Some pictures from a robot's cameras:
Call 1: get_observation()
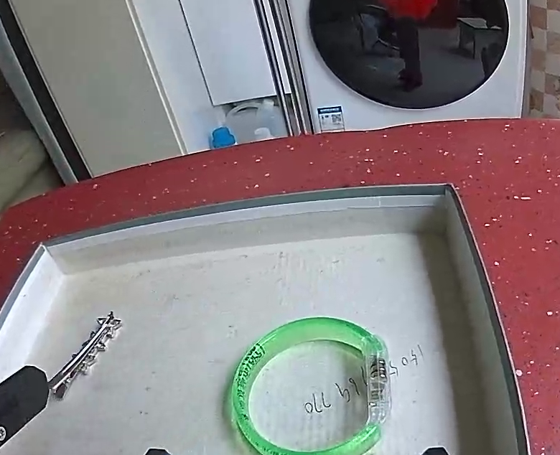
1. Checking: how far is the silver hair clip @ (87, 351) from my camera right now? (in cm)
24.1 cm
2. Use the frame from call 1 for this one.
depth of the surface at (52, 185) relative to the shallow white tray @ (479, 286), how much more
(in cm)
88.1 cm
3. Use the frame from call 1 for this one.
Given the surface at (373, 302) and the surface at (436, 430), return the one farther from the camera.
The surface at (373, 302)
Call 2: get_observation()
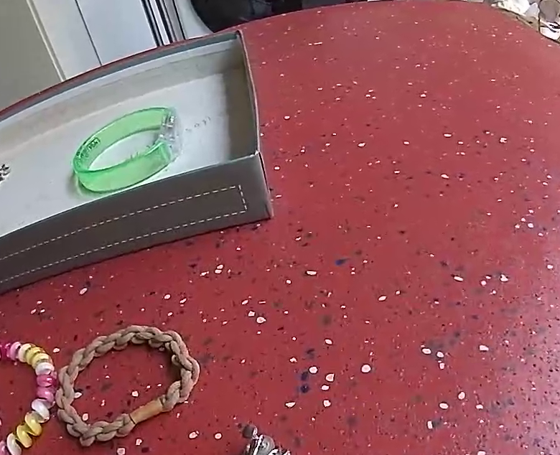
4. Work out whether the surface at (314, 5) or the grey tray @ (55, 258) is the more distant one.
The surface at (314, 5)
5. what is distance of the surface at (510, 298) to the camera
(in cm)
15.6 cm
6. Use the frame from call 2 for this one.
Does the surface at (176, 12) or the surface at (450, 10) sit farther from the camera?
The surface at (176, 12)
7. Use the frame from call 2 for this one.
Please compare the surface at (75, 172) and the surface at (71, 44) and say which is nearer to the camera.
The surface at (75, 172)
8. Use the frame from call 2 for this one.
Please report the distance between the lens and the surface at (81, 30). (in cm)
110.7 cm
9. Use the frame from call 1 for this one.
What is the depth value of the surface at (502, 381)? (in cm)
15.4 cm
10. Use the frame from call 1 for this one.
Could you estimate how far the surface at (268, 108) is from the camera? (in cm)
124.7 cm
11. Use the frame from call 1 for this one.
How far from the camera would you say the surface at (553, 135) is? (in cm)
34.7 cm
